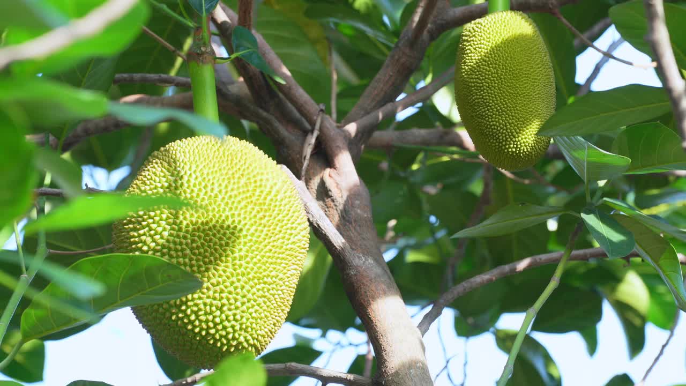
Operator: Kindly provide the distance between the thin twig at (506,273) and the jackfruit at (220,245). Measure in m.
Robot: 0.51
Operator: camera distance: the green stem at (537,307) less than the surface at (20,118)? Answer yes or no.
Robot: No.
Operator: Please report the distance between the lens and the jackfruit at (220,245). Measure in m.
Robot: 1.35
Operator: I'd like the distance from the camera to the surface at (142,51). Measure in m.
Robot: 2.15
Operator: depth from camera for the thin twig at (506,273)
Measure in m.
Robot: 1.64
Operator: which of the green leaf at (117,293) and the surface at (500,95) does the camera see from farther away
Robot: surface at (500,95)
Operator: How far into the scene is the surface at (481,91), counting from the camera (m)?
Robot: 1.69
